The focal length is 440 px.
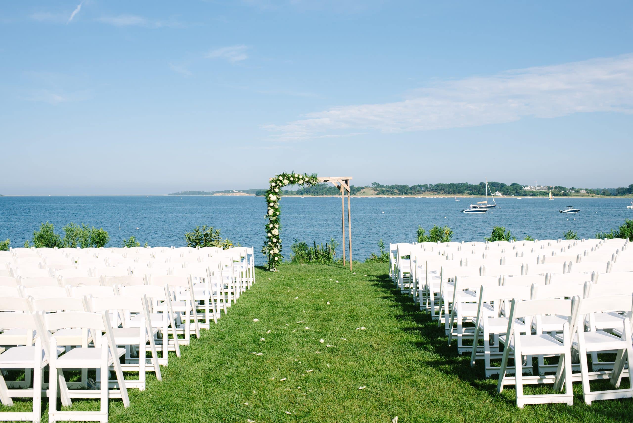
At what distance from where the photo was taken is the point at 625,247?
8617 mm

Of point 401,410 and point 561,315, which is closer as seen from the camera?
point 401,410

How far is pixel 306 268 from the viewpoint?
45.1ft

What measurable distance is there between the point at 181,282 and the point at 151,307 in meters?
0.77

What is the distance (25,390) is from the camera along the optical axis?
13.4ft

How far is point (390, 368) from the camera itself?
4.96 metres

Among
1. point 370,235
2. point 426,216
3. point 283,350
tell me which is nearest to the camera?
point 283,350

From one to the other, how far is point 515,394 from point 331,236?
3559 centimetres

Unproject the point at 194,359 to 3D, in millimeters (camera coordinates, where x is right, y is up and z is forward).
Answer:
(-1517, -1845, 5438)

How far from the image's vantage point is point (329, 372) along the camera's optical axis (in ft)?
16.0

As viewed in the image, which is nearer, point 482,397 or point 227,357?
point 482,397

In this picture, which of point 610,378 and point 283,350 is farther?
point 283,350

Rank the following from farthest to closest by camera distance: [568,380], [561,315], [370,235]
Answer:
[370,235], [561,315], [568,380]

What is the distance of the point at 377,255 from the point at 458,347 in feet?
64.5

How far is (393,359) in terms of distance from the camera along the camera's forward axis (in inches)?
208

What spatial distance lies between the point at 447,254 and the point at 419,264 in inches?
21.9

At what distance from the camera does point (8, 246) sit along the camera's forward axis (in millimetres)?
14898

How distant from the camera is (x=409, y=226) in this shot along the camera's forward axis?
50.9m

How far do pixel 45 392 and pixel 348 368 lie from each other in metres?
3.08

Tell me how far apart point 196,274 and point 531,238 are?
1467 centimetres

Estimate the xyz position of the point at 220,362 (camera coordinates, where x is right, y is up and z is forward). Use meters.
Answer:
(-1.17, -1.85, 5.33)

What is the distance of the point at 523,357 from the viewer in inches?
184

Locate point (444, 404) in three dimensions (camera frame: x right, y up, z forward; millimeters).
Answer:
(1182, -1779, 4023)
